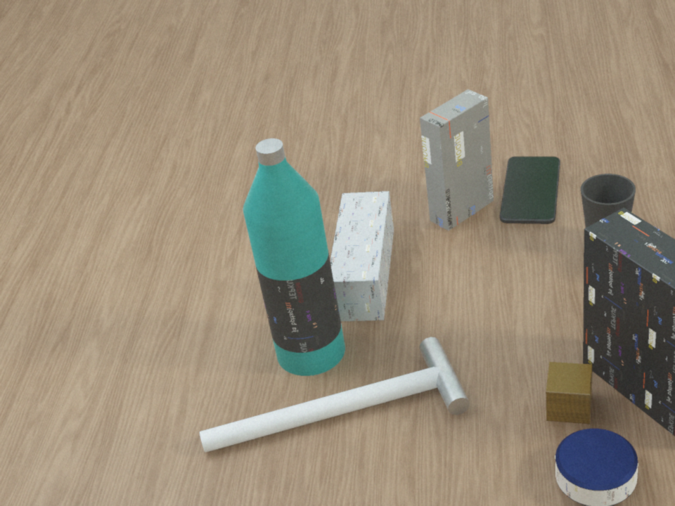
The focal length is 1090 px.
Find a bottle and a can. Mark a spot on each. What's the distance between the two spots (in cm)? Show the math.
Bottle: pixel (293, 265), depth ~ 123.8 cm
Can: pixel (596, 467), depth ~ 113.1 cm
Difference across the image ~ 38.3 cm
Depth difference = 123.8 - 113.1 = 10.7 cm
Straight-line distance = sqrt(difference across the image**2 + depth difference**2) = sqrt(38.3**2 + 10.7**2) = 39.8 cm
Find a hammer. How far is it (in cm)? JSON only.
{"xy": [349, 401], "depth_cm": 127.2}
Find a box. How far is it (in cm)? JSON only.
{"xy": [363, 255], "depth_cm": 140.9}
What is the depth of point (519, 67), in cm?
187.2
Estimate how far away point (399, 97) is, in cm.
184.8
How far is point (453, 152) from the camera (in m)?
1.473
